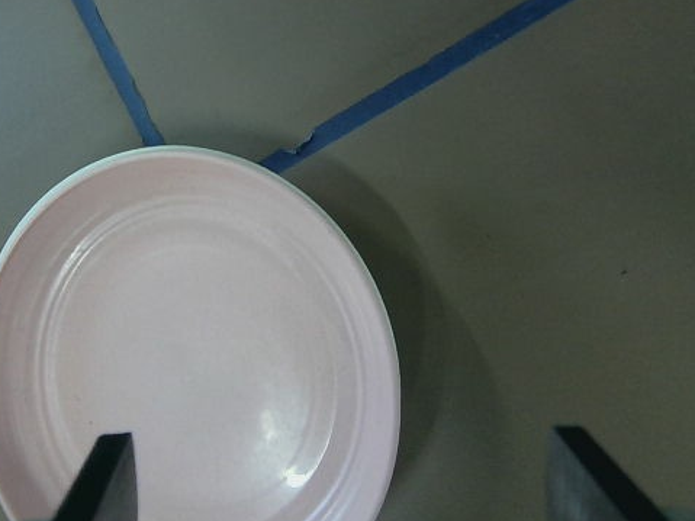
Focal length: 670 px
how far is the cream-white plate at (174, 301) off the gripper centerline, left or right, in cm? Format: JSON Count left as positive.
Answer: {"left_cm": 6.4}
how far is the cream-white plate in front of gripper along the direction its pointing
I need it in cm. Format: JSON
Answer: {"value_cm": 15.3}
